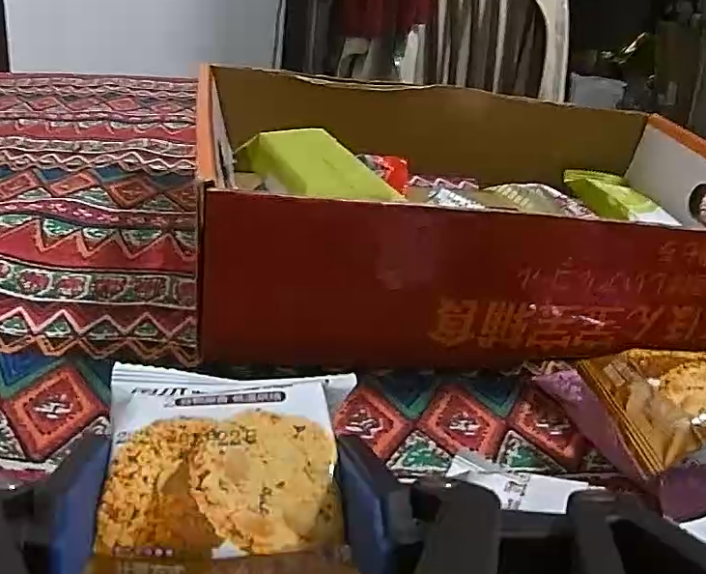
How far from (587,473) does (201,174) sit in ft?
0.56

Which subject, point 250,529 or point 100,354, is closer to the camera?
point 250,529

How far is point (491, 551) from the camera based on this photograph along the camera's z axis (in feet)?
0.28

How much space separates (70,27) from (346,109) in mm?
1532

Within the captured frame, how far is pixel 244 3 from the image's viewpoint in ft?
6.06

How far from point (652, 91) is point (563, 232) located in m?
4.08

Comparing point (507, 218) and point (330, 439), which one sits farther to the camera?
point (507, 218)

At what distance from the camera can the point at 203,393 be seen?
0.16 m

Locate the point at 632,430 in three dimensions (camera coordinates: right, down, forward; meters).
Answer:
(0.091, 0.045, 0.218)

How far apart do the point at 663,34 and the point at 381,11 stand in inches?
113.86

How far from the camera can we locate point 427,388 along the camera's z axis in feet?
0.89

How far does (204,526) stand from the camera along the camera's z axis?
0.415 feet

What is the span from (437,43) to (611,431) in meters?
1.56

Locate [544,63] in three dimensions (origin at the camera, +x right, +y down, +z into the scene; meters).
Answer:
(0.488, -0.543, 1.692)

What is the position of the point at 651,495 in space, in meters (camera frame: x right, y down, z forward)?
(0.103, 0.069, 0.224)

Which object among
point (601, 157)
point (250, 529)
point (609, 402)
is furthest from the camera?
point (601, 157)

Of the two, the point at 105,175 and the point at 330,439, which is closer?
the point at 330,439

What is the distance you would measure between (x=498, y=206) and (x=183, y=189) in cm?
19.0

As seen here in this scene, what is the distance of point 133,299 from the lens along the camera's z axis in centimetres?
29.7

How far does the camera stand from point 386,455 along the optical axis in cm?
23.4

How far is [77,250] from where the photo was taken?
0.33 meters

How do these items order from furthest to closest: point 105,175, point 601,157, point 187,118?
point 187,118 > point 601,157 > point 105,175

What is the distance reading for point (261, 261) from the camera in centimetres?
24.5
